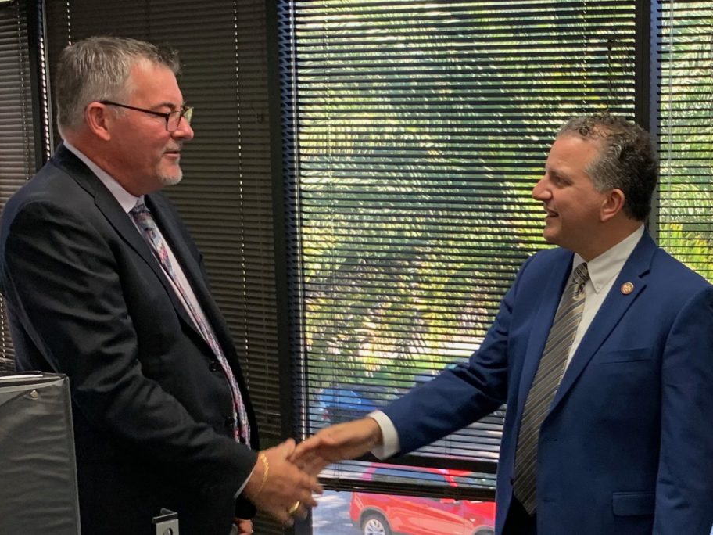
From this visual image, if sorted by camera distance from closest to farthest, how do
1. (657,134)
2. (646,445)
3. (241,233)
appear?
(646,445)
(657,134)
(241,233)

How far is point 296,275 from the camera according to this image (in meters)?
3.50

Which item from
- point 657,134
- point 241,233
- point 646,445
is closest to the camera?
point 646,445

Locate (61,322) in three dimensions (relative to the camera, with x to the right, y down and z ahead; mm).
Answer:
(-624, 117, 1958)

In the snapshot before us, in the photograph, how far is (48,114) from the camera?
12.9 feet

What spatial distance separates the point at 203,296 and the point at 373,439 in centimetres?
58

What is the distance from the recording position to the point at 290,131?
3.46 meters

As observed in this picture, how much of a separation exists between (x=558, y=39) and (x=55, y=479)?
2.40 m

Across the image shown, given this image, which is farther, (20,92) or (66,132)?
(20,92)

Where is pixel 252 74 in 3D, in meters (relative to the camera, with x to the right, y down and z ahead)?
(-0.39, -0.72, 3.47)

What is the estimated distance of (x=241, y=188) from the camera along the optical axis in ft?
11.6

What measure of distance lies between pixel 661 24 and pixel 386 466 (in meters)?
1.80

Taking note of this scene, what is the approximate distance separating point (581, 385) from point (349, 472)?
5.32ft

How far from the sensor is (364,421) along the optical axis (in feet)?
8.08

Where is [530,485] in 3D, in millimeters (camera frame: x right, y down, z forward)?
(406, 508, 2169)

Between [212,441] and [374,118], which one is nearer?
[212,441]

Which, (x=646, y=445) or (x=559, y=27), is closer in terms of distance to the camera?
(x=646, y=445)

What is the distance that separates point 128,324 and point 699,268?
185 cm

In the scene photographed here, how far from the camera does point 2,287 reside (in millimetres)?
2104

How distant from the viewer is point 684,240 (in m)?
2.97

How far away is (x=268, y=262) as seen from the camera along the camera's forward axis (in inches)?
139

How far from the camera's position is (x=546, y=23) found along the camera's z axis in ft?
10.1

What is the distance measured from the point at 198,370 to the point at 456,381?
0.71m
